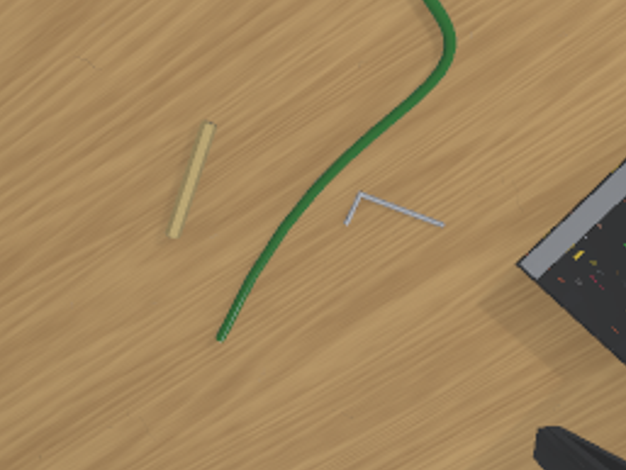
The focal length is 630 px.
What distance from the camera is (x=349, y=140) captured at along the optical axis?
1.194ft

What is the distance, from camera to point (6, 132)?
0.320 m

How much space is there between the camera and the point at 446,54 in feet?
1.164

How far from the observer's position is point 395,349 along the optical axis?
1.359 ft

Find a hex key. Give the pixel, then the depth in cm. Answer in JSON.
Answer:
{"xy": [390, 208], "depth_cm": 38.0}
